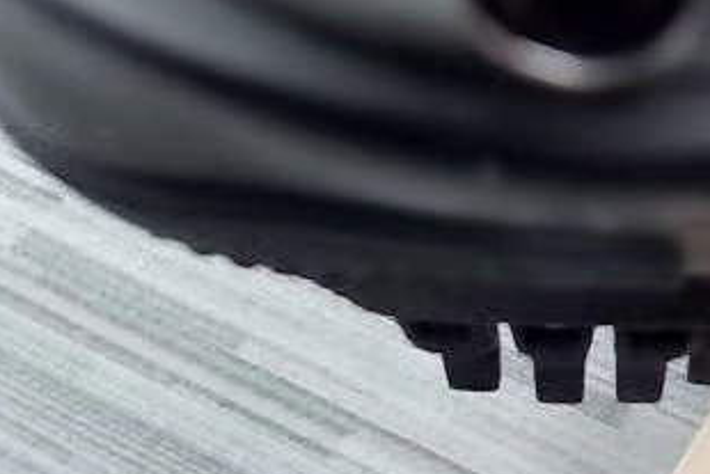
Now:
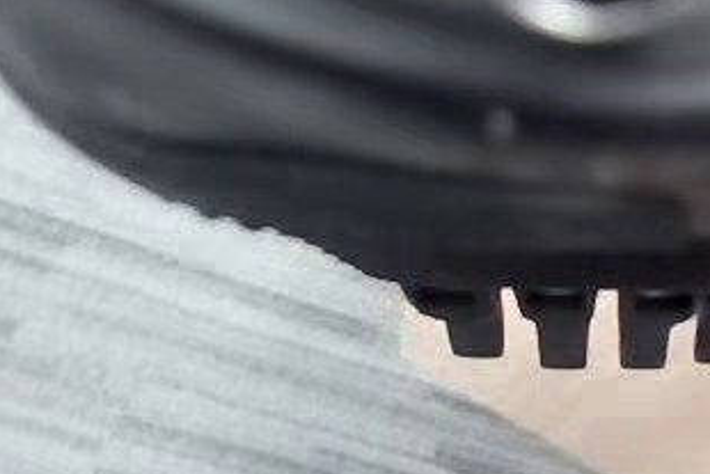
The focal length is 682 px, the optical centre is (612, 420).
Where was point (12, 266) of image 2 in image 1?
[300, 453]
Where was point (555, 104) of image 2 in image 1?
moved
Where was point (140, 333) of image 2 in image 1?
out of view
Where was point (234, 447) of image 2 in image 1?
out of view
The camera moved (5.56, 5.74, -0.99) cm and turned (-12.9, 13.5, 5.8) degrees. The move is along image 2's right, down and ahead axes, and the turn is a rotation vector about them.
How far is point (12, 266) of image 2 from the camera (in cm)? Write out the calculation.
In image 1: (300, 453)
Lens distortion: small
With the camera's turn undone = (300, 453) rotated by (12.9, -13.5, -5.8) degrees = (70, 337)
Parallax in y = 337 - 266 = 71 px
Pixels from centre = 337 - 420 = -83 px
Depth = (focal length · move down - pixels from centre · move ahead) / parallax = (682 · 5.74 - (-83) · (-0.99)) / 71 = (3914.68 - 82.17) / 71 = 3832.51 / 71 = 54.0 cm
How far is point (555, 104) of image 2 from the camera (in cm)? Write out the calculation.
In image 1: it moved, so can't triangulate
Depth ≈ 4.4 cm
